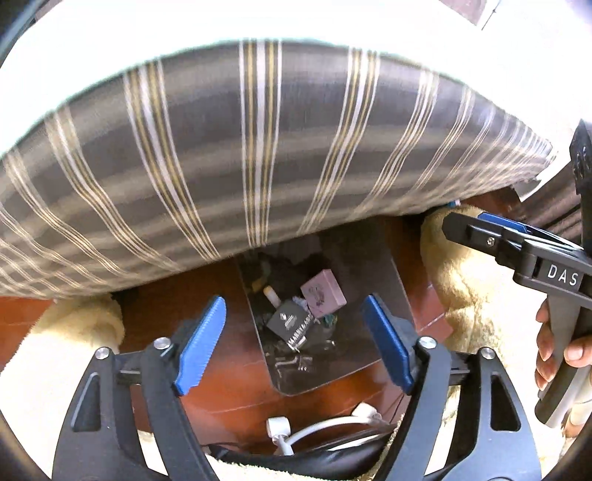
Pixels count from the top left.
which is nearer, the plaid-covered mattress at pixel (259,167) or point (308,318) plaid-covered mattress at pixel (259,167)
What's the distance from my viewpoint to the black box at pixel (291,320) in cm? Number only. 40.0
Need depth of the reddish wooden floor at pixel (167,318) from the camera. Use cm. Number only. 37.5
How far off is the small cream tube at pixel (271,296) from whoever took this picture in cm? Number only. 41.9
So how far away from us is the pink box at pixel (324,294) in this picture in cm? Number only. 41.0
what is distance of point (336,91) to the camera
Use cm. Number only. 7.4
